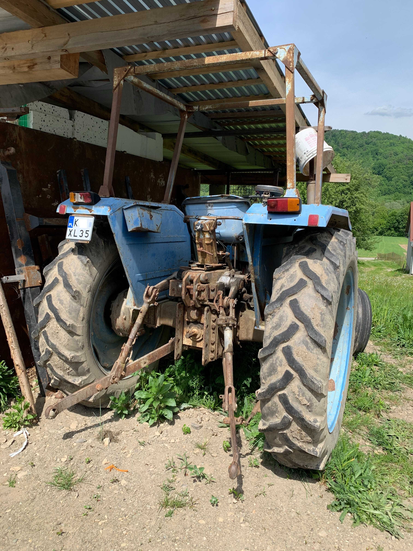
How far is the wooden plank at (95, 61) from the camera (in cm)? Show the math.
Edge pixels: (80, 53), (107, 71)
Real span ≈ 29.2 cm
Apparent span = √((107 - 80)² + (71 - 53)²) = 32 px
Focal length ≈ 380 px
Depth = focal length × real span / apparent span = 380 × 29.2 / 32 = 346.8 cm
